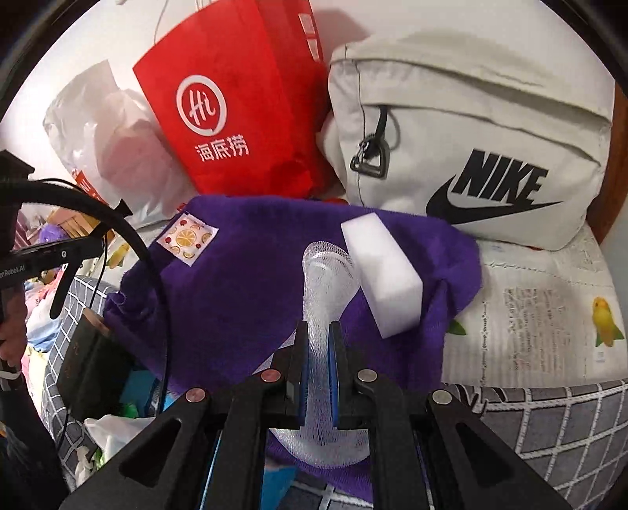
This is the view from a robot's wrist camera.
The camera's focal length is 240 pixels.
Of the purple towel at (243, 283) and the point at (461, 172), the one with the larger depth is the purple towel at (243, 283).
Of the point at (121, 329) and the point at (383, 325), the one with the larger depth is the point at (121, 329).
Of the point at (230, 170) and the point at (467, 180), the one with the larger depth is the point at (230, 170).
